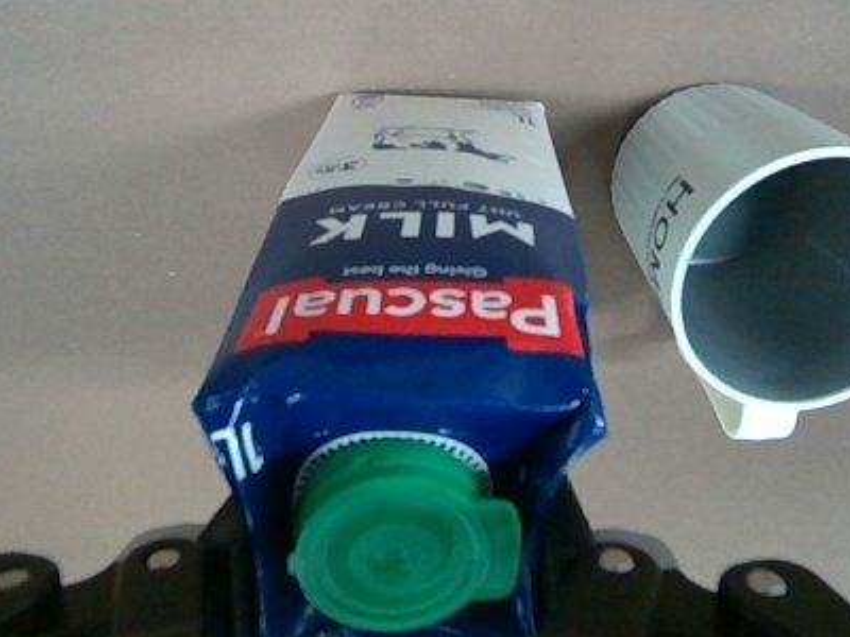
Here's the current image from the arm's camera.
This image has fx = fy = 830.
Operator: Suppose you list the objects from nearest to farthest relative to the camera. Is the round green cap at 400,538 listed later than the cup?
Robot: no
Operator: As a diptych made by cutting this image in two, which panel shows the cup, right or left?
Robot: right
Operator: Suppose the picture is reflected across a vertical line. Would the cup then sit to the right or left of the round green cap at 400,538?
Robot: left
